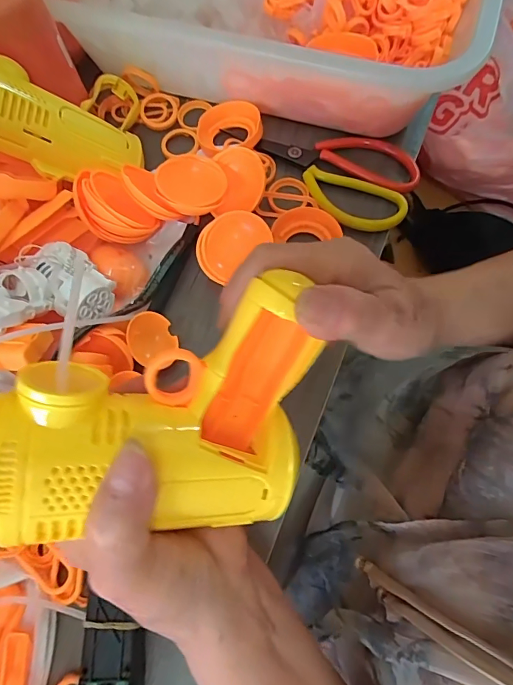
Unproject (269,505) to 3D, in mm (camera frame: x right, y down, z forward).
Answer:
(6, 73, 186)

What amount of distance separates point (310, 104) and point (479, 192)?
37.5 centimetres

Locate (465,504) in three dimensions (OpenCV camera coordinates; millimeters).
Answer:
(103, 80, 205)

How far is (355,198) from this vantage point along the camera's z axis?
0.359m

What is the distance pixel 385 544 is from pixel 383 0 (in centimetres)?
41.6

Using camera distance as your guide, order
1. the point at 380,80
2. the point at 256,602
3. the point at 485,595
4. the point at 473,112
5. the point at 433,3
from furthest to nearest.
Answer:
the point at 473,112, the point at 433,3, the point at 380,80, the point at 256,602, the point at 485,595

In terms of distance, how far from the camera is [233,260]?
31.9 centimetres

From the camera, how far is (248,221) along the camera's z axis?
320 mm

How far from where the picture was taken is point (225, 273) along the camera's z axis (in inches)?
12.65

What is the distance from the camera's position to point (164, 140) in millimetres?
380

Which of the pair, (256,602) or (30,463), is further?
(256,602)

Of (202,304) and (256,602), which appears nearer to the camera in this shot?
(256,602)

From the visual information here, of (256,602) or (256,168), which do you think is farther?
(256,168)

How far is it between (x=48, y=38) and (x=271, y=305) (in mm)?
306

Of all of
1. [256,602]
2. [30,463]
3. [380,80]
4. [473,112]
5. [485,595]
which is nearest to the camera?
[30,463]

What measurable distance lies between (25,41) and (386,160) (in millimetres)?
296

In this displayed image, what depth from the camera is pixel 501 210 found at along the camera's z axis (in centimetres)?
61.0

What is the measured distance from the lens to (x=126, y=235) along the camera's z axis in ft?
1.049

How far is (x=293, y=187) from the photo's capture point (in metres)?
0.360

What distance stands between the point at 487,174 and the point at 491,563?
21.77 inches

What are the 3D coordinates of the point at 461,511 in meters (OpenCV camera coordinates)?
(0.102, 0.084, 0.206)

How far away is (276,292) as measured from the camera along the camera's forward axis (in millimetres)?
170

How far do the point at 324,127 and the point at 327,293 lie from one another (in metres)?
0.281
